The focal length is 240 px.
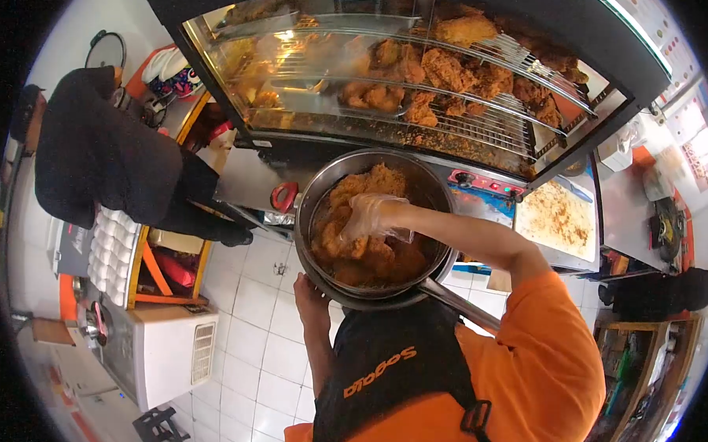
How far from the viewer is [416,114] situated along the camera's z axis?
1.723ft

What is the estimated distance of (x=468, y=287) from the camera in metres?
1.443

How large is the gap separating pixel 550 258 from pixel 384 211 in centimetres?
69.4

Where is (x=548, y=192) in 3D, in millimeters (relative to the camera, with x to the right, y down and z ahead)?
(691, -107, 650)

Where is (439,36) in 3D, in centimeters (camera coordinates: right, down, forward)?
(13.4, -30.0, 28.6)

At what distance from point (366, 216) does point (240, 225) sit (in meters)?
1.292

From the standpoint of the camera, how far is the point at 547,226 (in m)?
0.624

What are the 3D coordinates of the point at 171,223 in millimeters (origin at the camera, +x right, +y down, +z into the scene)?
(-1052, 13, 1092)

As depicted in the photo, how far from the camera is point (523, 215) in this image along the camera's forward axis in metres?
0.635

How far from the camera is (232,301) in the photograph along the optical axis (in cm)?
151.1

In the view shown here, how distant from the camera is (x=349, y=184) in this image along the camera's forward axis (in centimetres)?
58.1

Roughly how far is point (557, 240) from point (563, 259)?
96 mm

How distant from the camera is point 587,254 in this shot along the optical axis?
1.889 ft

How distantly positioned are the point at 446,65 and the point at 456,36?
0.312 ft

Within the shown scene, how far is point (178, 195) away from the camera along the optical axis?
1.052 m

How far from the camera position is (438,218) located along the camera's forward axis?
1.287ft
